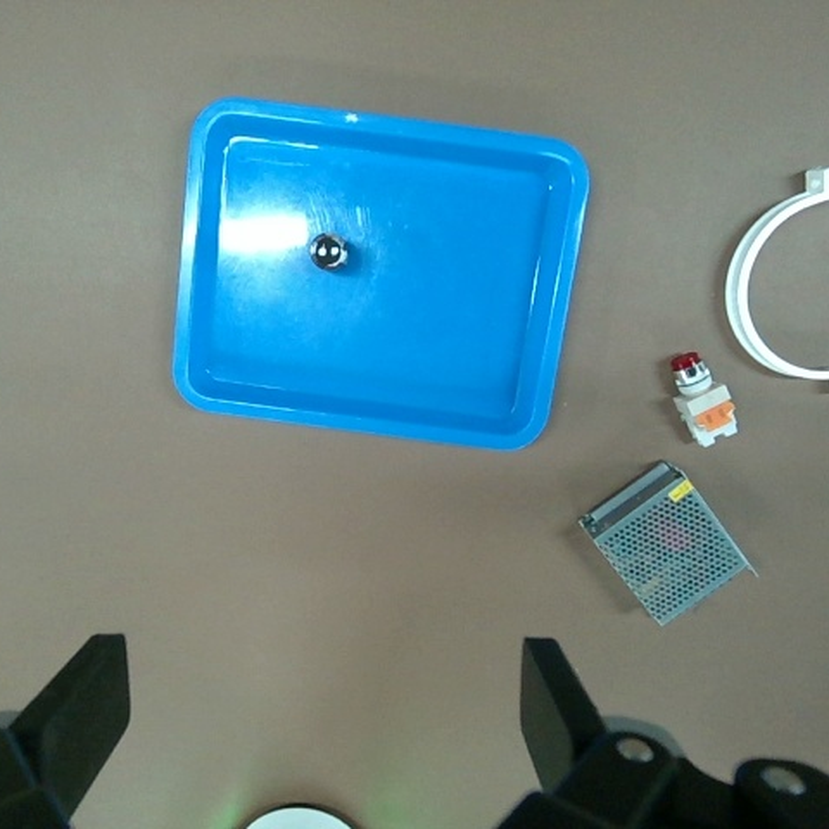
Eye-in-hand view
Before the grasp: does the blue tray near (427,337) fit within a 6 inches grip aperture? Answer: no
